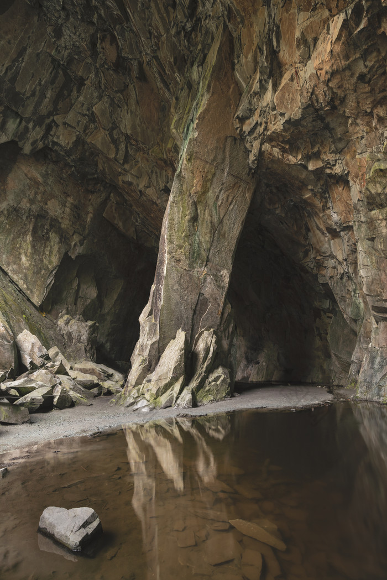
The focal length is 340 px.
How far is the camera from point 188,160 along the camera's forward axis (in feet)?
43.3

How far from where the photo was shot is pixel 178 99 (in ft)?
48.6

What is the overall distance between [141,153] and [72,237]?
20.6 feet

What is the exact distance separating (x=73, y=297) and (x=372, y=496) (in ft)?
62.3

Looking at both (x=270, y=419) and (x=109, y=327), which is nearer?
(x=270, y=419)

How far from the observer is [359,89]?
896 cm

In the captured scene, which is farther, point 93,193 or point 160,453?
point 93,193

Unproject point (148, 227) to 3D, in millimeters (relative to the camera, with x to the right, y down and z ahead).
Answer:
(-2786, -3863, 21078)

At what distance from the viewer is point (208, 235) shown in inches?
529

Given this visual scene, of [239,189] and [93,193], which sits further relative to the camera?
[93,193]

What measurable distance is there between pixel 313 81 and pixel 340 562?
10493 mm

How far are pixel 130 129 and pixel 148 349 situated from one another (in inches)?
422

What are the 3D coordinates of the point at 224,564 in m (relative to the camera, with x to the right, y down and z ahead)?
(0.21, 1.87, 2.33)

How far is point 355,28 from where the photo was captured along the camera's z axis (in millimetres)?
7809

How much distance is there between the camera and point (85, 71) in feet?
51.8

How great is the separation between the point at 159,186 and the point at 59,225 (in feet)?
20.5

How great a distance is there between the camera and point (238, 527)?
9.15 ft

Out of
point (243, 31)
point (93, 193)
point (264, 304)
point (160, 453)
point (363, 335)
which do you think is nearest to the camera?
point (160, 453)

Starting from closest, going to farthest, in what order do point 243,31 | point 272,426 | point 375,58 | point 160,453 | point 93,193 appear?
point 160,453 < point 272,426 < point 375,58 < point 243,31 < point 93,193

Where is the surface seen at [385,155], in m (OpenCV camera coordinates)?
(5.33, -3.76, 9.49)

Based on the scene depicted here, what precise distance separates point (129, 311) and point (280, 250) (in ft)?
36.4

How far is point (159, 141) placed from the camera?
16484 millimetres

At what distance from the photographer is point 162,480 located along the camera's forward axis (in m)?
3.90
